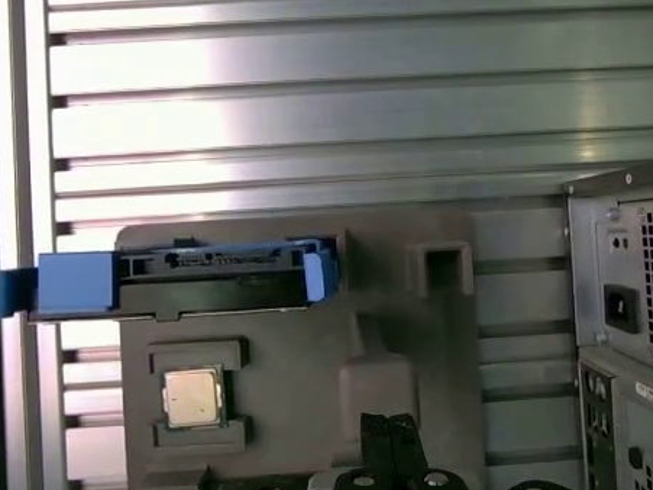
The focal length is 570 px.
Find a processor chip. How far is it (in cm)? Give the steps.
Location: (191, 395)
Opposite edges: (162, 400), (222, 396)
Apparent size = sqrt((222 - 162)^2 + (400 - 396)^2) = 60 px
True size ≈ 3.4 cm
Depth = focal length * true size / apparent size = 570 * 3.4 / 60 = 32.3 cm
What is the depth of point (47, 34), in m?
0.359
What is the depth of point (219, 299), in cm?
20.1
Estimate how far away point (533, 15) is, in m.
0.364
